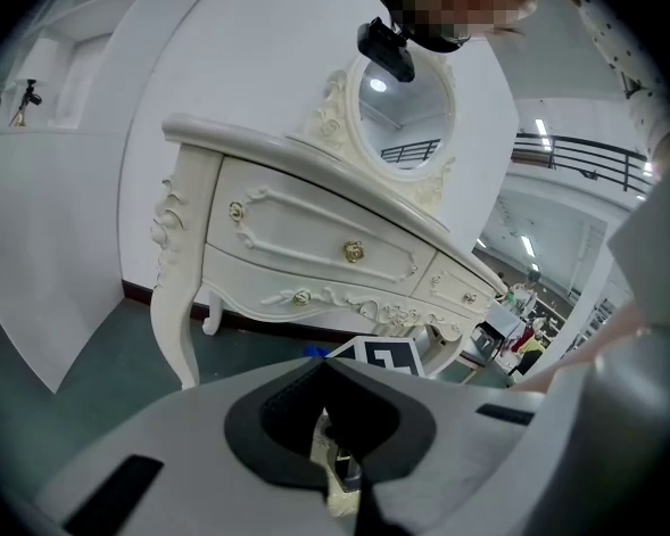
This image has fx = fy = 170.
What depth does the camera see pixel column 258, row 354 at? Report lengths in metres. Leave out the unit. 0.708
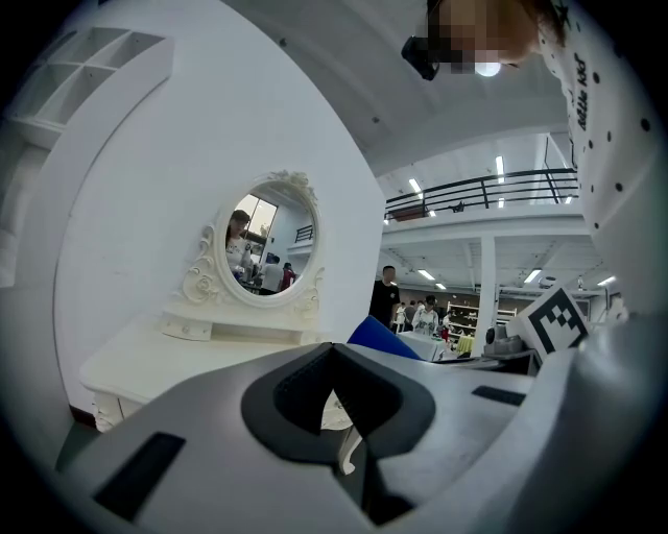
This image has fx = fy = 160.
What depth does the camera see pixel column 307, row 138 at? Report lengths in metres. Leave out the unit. 0.817
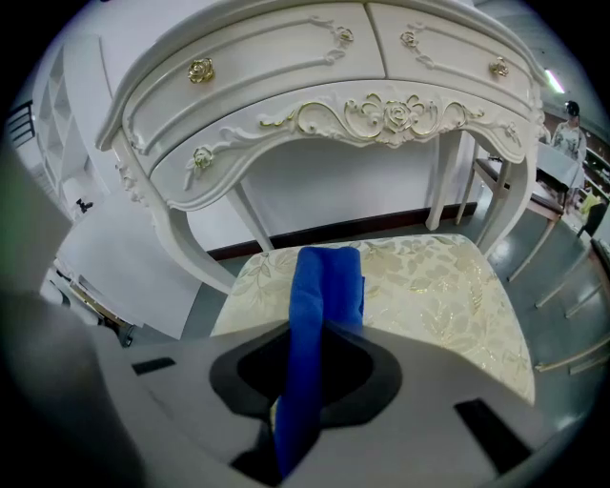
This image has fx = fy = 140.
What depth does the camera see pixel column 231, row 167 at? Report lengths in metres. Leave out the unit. 0.160
